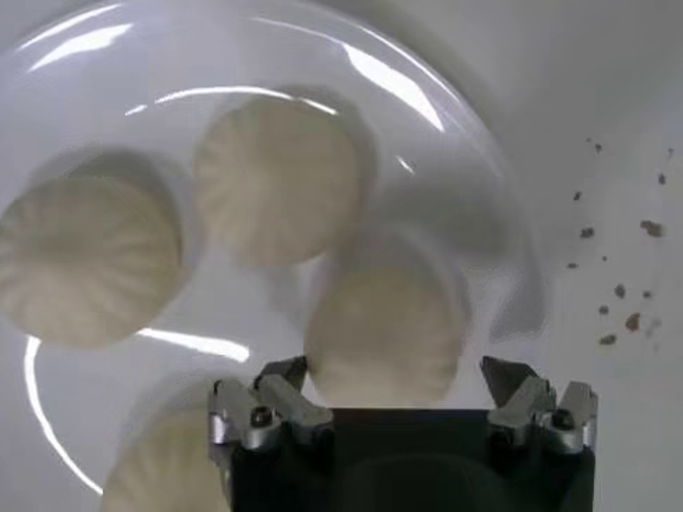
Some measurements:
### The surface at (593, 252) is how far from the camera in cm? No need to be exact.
26cm

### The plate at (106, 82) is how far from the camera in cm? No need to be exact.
23cm

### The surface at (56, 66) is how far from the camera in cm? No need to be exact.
22cm

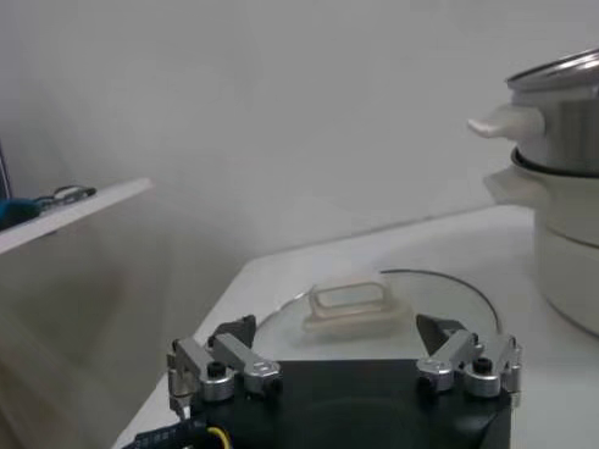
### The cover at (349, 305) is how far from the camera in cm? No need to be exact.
42cm

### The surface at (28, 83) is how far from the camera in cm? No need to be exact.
78cm

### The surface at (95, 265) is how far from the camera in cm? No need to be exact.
89cm

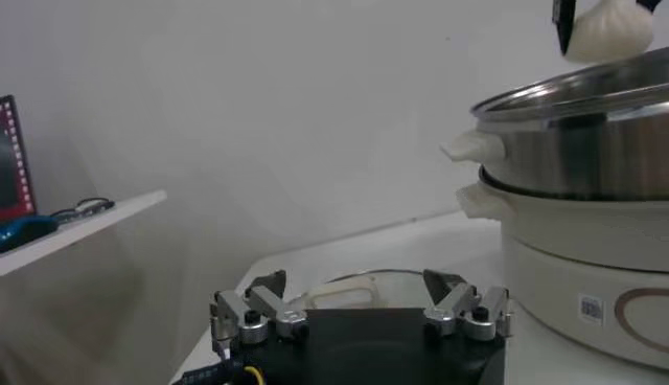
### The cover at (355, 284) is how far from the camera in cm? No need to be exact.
40cm

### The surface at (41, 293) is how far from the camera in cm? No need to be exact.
87cm

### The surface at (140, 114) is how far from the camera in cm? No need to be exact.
71cm

